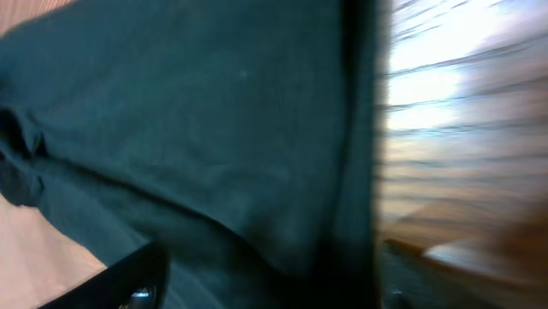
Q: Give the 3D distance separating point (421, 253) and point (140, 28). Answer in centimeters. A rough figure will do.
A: approx. 17 cm
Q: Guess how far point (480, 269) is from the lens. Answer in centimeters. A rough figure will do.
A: approx. 8 cm
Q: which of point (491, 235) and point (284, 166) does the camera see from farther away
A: point (284, 166)
